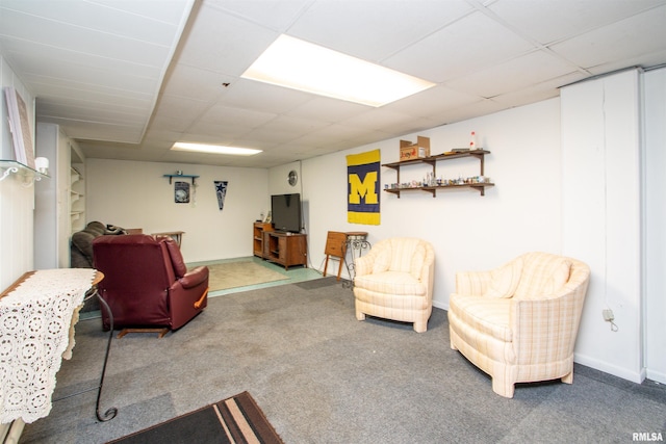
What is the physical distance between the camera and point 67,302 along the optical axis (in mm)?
1527

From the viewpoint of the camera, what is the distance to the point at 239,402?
2.07m

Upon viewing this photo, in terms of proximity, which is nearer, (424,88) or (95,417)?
(95,417)

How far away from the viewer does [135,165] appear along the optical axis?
6.43 meters

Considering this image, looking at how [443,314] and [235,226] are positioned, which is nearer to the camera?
[443,314]

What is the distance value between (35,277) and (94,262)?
3.50 feet

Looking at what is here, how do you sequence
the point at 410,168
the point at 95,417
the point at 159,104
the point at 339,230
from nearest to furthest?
the point at 95,417 < the point at 159,104 < the point at 410,168 < the point at 339,230

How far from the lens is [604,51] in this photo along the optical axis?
6.61ft

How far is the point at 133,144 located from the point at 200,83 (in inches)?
109

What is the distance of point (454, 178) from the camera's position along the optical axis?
3.68 meters

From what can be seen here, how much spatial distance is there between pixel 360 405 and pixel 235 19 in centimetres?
243

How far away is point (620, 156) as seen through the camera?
232cm

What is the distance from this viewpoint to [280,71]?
2.55 m

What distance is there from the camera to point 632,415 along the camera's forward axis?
1.91 metres

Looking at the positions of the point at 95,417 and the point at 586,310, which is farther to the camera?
the point at 586,310

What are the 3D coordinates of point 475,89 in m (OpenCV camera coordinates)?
(1.23, -1.14, 2.67)

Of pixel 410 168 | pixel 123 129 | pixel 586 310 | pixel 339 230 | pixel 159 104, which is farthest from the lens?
pixel 339 230

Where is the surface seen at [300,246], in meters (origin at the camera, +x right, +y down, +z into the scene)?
(-0.68, 0.52, 6.43)

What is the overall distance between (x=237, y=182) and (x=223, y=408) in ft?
20.5

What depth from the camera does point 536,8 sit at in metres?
1.58

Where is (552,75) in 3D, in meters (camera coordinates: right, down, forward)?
(1.69, -1.13, 2.38)

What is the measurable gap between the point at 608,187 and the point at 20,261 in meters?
4.31

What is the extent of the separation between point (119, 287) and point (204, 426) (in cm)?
187
